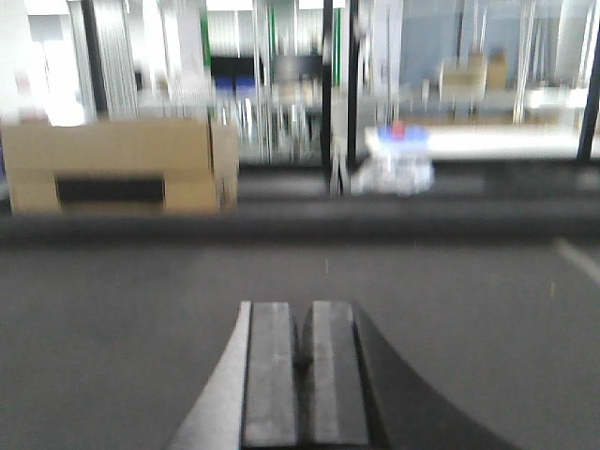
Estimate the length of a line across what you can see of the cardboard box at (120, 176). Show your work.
True size ~ 19.0 cm
Edge pixels: (120, 122), (120, 210)
Size in pixels = 210 - 122 = 88 px
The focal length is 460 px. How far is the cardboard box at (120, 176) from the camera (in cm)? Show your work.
Distance from the camera = focal length * true size / size in pixels = 460 * 19.0 / 88 = 99.3 cm
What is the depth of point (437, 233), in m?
1.05
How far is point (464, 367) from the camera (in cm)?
62.7
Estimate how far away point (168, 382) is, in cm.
61.8
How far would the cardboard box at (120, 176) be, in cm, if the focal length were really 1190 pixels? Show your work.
Distance from the camera = focal length * true size / size in pixels = 1190 * 19.0 / 88 = 256.9 cm
